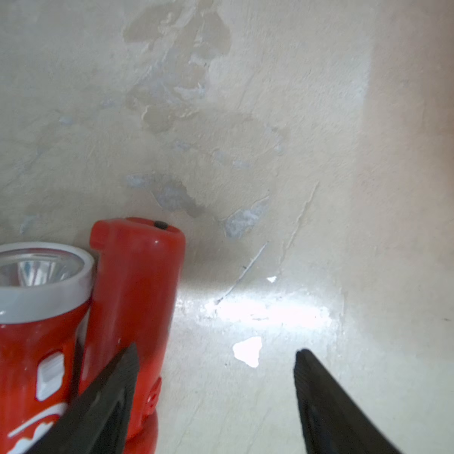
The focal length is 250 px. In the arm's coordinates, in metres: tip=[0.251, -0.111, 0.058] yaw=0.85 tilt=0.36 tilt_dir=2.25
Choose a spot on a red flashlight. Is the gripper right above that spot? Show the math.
Red flashlight: at (140, 246)
Spot straight below the gripper: (214, 309)
Gap right in the image ≈ -0.030 m
Gap up in the image ≈ 0.040 m
Image right, in the arm's axes = (cos(yaw), sin(yaw)) = (cos(0.85), sin(0.85)) = (0.660, 0.751)
Image up, in the arm's axes = (-sin(yaw), cos(yaw)) = (-0.751, 0.660)
Move = gap right × image right + gap up × image up = -0.030 × (0.660, 0.751) + 0.040 × (-0.751, 0.660) = (-0.050, 0.004) m
Target = tip + move = (0.251, -0.111) + (-0.050, 0.004) = (0.201, -0.107) m
Length of the move = √((-0.050)² + 0.004²) = 0.050 m
Lined up (within 0.02 m)? 0.050 ≥ 0.02, so no
